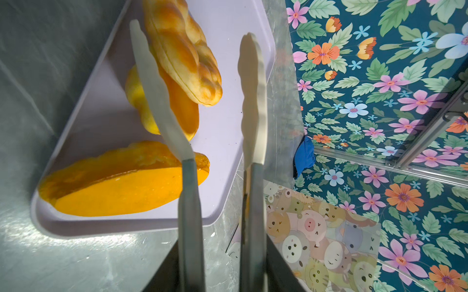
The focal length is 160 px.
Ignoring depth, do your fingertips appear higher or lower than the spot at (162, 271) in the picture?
higher

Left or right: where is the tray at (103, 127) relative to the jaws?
left

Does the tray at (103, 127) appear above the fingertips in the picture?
yes

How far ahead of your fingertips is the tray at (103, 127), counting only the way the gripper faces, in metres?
approximately 0.082 m

